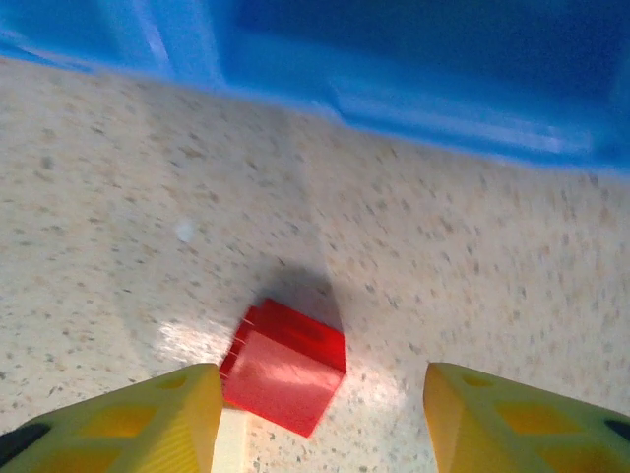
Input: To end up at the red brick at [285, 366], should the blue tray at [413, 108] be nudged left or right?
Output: left
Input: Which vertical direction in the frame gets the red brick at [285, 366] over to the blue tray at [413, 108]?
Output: up
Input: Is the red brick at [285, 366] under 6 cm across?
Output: yes
